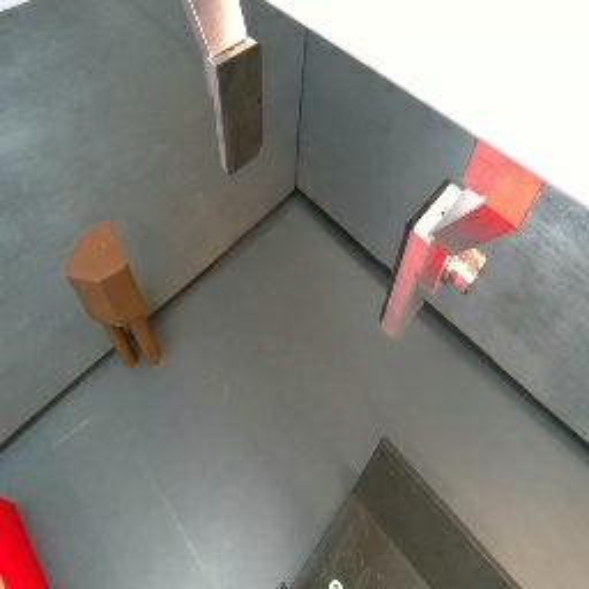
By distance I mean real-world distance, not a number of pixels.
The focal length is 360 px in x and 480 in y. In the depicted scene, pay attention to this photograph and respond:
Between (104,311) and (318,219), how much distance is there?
231 mm

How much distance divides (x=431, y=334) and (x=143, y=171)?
285mm

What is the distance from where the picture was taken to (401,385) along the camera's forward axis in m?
0.31

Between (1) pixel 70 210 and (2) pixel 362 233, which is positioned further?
(2) pixel 362 233

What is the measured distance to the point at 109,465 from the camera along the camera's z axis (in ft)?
0.91

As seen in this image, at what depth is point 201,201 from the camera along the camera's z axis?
0.35 metres

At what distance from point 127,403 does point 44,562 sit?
0.10m

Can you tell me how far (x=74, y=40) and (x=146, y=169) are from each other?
9.1 centimetres

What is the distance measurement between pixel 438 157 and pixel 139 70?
277 mm

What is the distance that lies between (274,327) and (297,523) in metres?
0.13

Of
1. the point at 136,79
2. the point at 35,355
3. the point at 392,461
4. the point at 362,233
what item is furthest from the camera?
the point at 362,233

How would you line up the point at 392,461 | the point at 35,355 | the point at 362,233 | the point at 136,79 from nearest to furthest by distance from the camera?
the point at 392,461 → the point at 35,355 → the point at 136,79 → the point at 362,233

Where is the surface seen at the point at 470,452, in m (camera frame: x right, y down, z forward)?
(0.144, 0.092, 0.282)

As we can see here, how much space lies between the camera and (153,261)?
13.03 inches

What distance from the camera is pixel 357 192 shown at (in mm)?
371

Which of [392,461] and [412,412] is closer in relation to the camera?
[392,461]

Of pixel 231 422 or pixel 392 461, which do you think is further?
pixel 231 422

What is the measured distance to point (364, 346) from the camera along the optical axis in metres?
0.33

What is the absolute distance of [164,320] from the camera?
1.112 ft

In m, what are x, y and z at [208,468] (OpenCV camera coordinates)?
(-0.061, 0.099, 0.277)

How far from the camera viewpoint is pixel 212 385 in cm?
30.9

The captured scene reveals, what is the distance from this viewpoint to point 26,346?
28.4 centimetres

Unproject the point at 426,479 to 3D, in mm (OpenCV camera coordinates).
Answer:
(106, 104, 273)
